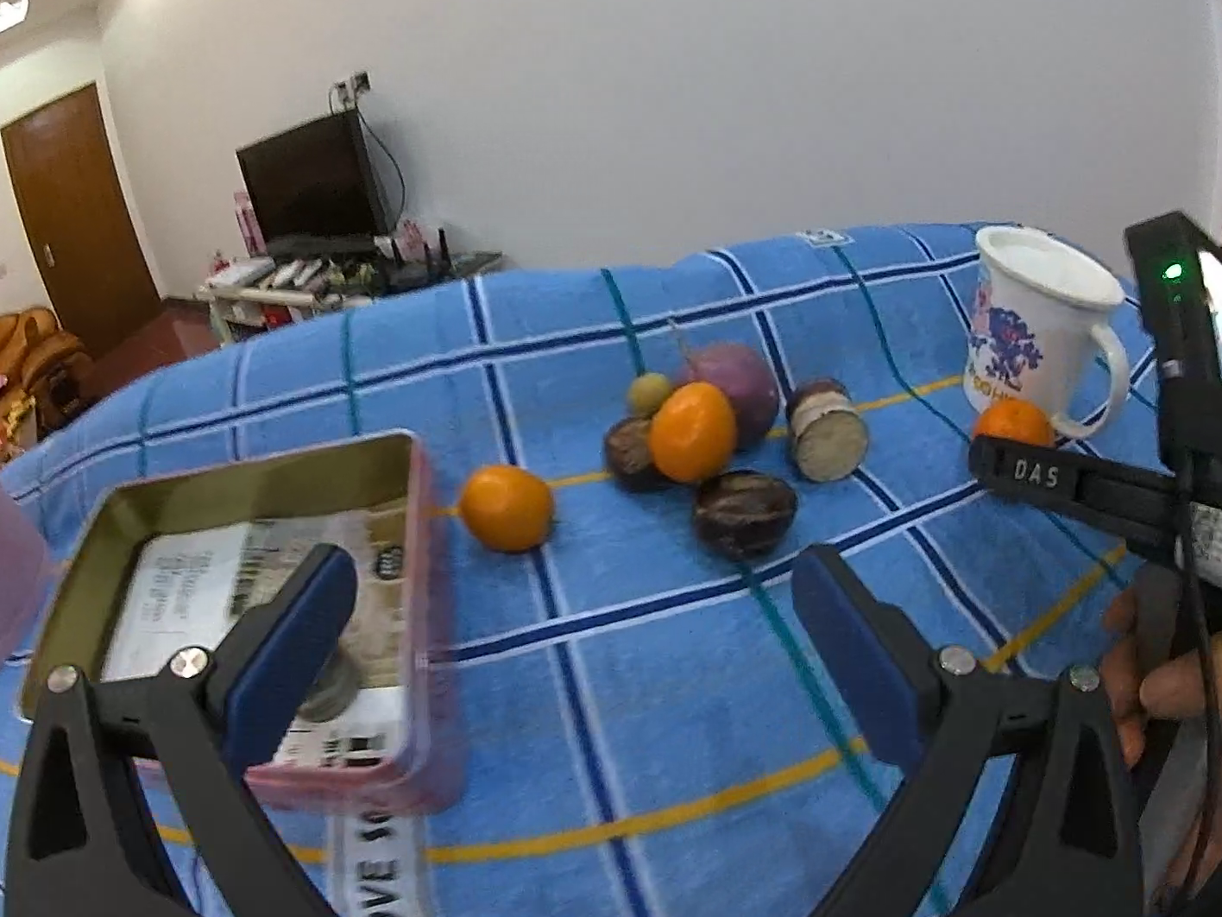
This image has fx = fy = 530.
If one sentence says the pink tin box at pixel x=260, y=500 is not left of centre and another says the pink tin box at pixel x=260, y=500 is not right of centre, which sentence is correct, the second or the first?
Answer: the second
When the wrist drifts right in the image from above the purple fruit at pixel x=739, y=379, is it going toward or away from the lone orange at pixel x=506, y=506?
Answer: away from
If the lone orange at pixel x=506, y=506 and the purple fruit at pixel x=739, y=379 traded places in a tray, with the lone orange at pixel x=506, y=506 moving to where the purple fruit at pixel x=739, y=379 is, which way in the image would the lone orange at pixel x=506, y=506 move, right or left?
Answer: right
